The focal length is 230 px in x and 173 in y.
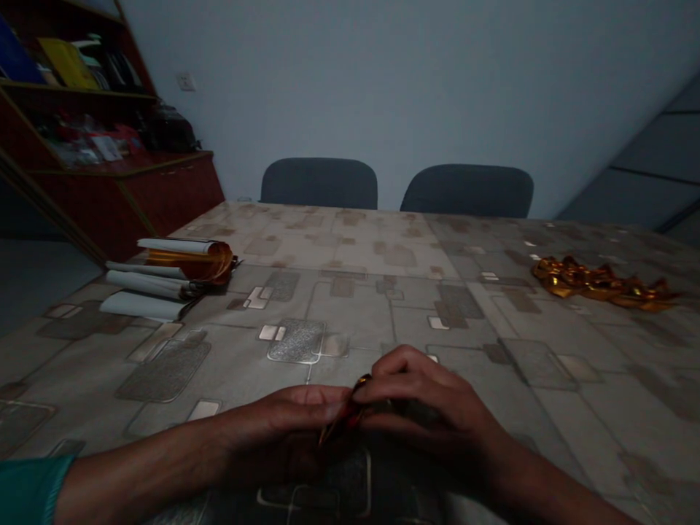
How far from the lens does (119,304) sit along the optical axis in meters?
0.312

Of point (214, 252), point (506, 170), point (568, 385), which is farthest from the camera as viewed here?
point (506, 170)

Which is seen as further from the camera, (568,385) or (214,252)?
(214,252)

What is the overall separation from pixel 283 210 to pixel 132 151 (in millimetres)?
1318

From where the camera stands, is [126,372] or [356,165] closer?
[126,372]

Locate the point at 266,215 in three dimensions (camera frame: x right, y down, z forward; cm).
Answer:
(-24.4, -18.0, 64.5)

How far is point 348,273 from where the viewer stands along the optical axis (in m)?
0.440

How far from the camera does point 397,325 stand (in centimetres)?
34.0

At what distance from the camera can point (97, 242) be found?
1075 mm

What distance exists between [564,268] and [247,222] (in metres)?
0.714

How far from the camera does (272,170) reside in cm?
74.7

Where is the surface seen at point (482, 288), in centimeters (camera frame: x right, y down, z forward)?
(23.9, 6.2, 44.1)

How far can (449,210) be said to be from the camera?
2.507ft

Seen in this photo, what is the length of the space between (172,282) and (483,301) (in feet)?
1.584

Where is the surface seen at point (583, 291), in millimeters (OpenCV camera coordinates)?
(400, 66, 432)

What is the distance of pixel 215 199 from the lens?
162.4 cm

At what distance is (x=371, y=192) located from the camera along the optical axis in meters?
0.791

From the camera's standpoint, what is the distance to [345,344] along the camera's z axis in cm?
30.5

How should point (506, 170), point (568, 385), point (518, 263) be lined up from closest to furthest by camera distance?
point (568, 385) < point (518, 263) < point (506, 170)

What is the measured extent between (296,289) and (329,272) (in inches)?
3.18

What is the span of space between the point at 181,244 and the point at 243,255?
0.123 meters

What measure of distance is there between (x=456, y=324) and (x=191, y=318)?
1.271ft

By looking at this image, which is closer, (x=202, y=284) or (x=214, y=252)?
(x=202, y=284)
